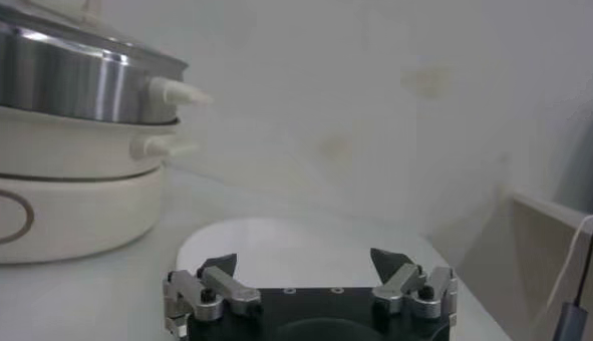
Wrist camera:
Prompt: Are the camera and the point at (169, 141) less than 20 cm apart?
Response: no

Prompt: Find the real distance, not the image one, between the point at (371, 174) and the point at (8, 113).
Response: As the crow flies, the point at (371, 174) to the point at (8, 113) is 61.6 cm.

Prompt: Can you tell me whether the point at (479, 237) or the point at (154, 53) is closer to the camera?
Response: Between the point at (479, 237) and the point at (154, 53), the lens is nearest to the point at (154, 53).

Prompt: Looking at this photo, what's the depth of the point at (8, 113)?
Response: The photo places the point at (8, 113) at a depth of 25.3 cm.

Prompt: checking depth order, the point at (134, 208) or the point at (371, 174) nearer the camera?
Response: When the point at (134, 208) and the point at (371, 174) are compared by distance to the camera, the closer is the point at (134, 208).

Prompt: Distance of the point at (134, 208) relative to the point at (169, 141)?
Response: Going straight from the point at (169, 141) to the point at (134, 208) covers 8.3 cm.

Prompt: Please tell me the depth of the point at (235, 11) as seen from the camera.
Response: The depth of the point at (235, 11) is 68.5 cm.

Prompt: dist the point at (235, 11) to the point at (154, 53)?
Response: The real-world distance between the point at (235, 11) and the point at (154, 53) is approximately 40.5 cm.

